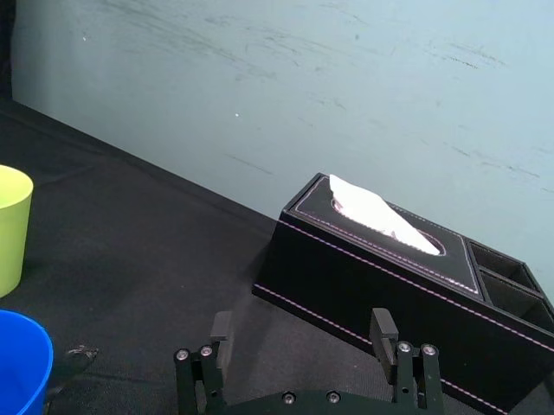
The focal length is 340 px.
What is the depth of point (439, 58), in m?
0.547
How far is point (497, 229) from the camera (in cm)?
60.8
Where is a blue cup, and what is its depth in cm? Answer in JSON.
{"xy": [26, 345], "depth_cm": 15.2}
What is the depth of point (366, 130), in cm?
62.4
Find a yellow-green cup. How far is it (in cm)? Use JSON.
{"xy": [16, 185], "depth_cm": 23.5}
